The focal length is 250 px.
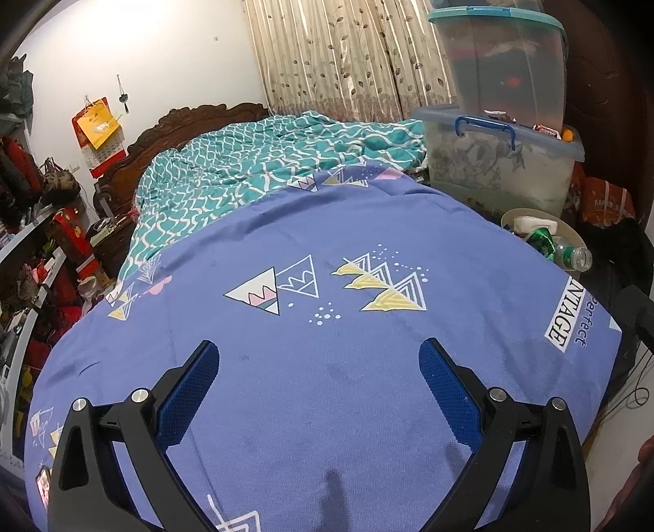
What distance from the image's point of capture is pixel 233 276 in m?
0.412

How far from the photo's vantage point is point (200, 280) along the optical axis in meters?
0.424

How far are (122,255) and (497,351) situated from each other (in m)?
2.101

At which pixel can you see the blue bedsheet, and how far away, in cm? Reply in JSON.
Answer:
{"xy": [327, 389], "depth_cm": 22.7}

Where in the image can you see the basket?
(572, 233)

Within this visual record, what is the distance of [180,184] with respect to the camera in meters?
1.318

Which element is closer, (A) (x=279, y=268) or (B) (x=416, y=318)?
(B) (x=416, y=318)

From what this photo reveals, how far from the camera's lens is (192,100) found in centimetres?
164.8

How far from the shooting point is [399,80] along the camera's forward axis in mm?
1033

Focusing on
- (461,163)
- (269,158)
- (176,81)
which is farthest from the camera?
(176,81)

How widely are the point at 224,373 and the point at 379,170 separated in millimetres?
577

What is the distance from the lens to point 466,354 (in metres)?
0.217

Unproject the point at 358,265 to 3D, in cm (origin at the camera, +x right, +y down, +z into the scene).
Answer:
(5.5, -1.3, 36.3)

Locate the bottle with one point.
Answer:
(574,257)

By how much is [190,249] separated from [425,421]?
1.800 feet

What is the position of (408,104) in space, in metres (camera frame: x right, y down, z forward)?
(0.495, -0.960, 1.110)

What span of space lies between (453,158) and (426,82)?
2.714 feet

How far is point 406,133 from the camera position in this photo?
779 mm

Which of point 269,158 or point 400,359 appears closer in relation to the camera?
point 400,359

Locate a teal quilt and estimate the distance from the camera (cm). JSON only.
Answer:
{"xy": [266, 164], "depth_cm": 100.5}

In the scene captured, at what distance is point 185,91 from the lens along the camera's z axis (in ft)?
5.118
